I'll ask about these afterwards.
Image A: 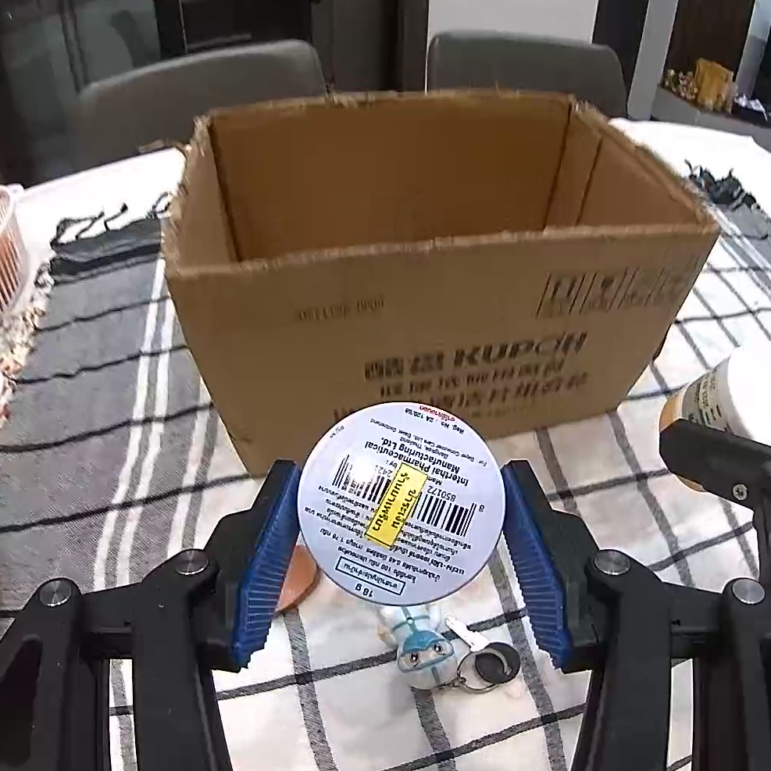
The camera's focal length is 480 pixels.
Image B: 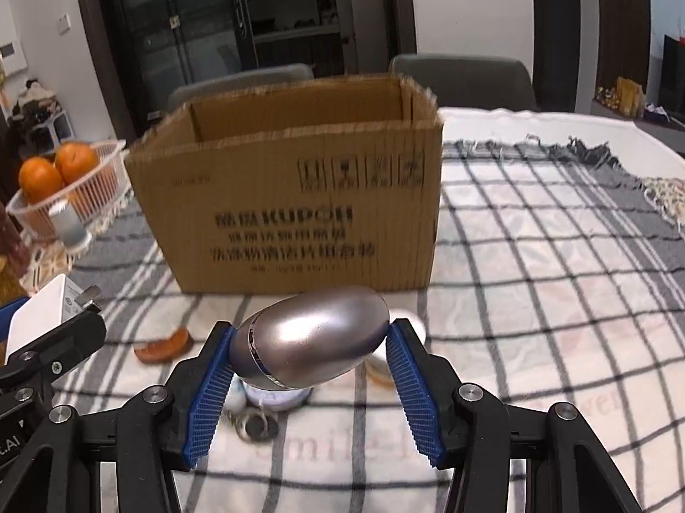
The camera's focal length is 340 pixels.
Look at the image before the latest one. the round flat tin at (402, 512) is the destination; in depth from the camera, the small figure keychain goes closer
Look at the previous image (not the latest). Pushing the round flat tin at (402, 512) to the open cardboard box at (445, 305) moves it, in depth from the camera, farther
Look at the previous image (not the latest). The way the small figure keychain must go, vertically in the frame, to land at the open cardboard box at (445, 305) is up.
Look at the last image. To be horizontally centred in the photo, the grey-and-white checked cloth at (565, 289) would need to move left.
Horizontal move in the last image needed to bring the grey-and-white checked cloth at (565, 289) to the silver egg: left.
